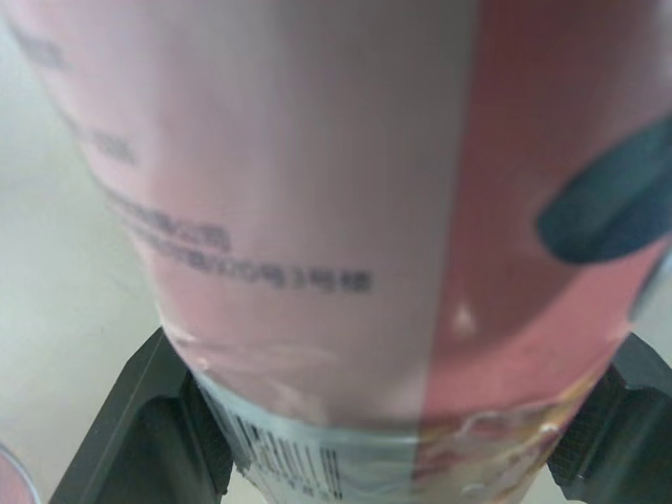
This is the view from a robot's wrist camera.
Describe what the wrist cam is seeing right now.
A pink and red printed package fills most of the view, with blurry dark text, part of a barcode near the bottom and a dark blue-green shape on the right. Black gripper fingers sit on either side of its lower end. The background is a plain pale grey surface, with a bit of something pinkish in the bottom left corner.
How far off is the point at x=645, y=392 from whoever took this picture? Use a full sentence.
From the lens, the point at x=645, y=392 is about 2.2in away.
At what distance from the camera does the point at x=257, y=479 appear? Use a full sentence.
Looking through the camera, the point at x=257, y=479 is about 2.6in away.
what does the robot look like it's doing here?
It seems to be gripping or about to grip a pink and red package.
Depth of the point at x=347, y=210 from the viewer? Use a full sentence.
Looking through the camera, the point at x=347, y=210 is about 1.7in away.
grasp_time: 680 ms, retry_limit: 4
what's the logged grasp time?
680 ms
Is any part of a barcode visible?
Yes, part of one shows near the bottom of the frame.
